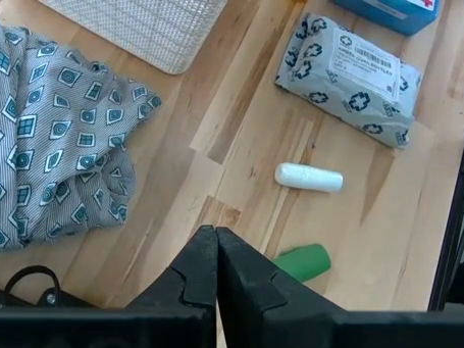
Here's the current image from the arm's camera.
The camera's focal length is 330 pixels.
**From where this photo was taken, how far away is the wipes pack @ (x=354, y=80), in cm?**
39.8 centimetres

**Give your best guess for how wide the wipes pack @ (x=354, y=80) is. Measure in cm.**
10.7 centimetres

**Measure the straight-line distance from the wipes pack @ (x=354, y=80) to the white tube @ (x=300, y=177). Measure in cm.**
13.8 centimetres

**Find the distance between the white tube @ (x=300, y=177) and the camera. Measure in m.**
0.384 metres

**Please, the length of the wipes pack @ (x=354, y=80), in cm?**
17.8 centimetres

